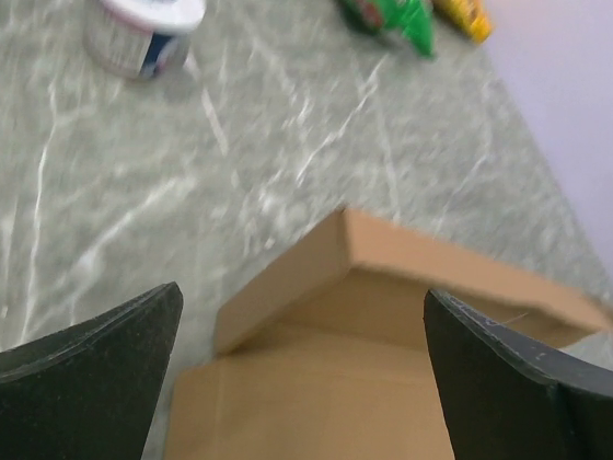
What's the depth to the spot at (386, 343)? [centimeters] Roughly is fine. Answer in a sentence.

Seen from the camera, the spot at (386, 343) lies at a depth of 33 cm.

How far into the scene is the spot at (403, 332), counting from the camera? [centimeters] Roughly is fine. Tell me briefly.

The depth of the spot at (403, 332) is 31 cm.

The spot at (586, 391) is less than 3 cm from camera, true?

nope

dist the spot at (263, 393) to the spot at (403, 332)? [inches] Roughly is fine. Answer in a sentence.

In the real scene, the spot at (263, 393) and the spot at (403, 332) are separated by 4 in, point to point.

